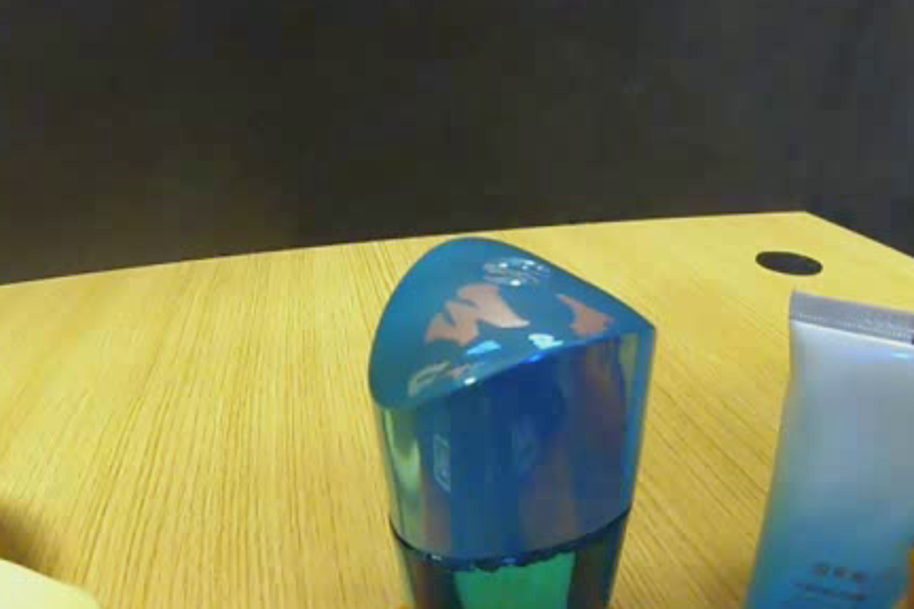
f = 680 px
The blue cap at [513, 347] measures 36 mm across.
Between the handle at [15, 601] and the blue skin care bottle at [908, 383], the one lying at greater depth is the handle.
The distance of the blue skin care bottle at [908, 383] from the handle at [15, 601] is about 226 mm.
